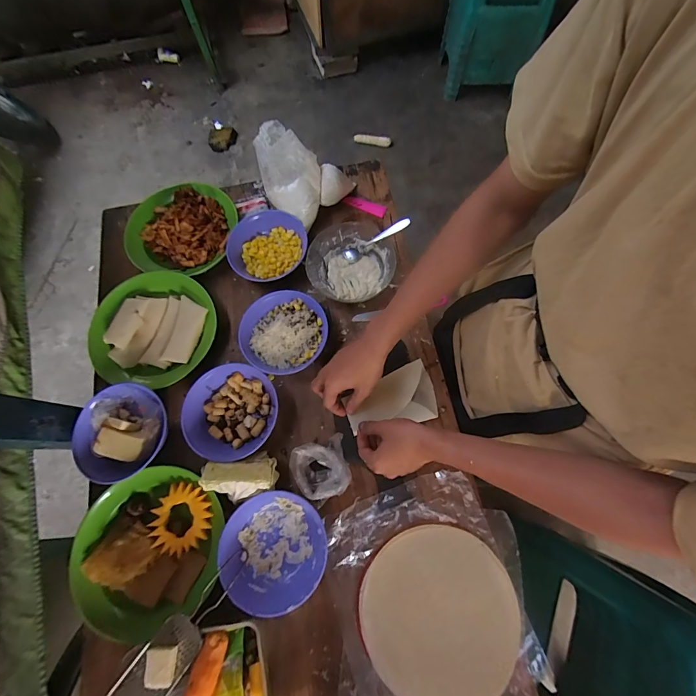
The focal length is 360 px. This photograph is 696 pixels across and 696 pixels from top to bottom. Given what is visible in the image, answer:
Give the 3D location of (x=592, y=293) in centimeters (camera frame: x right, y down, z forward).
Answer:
(19.2, -4.3, 26.9)

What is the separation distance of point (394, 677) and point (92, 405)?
0.598m

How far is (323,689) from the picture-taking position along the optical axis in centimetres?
52.6

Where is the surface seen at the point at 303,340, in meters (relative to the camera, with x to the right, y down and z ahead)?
(-0.076, -0.015, 0.628)

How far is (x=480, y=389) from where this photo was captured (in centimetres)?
48.8

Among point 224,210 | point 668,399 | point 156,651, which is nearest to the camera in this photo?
point 668,399

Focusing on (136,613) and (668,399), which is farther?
(136,613)

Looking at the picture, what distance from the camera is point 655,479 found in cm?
32.9

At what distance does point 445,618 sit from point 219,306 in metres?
0.617

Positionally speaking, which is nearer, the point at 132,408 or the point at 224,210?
the point at 132,408

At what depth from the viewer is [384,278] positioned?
25.48 inches

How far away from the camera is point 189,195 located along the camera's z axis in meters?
0.767

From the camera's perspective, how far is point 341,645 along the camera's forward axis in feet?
1.744

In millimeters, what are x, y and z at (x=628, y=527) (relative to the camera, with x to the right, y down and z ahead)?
(254, 161, 322)

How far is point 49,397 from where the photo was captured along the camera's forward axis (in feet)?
5.575

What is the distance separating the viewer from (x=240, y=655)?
1.615 feet

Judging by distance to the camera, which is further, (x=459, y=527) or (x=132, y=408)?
(x=132, y=408)

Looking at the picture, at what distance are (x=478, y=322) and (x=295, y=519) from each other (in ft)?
1.324

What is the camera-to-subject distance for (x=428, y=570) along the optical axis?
1.755ft

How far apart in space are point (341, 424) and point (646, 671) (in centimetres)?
64.2

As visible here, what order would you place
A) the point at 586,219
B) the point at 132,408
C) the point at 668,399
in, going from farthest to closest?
the point at 132,408 > the point at 586,219 > the point at 668,399

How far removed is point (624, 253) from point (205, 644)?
613mm

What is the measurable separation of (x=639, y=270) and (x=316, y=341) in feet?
1.568
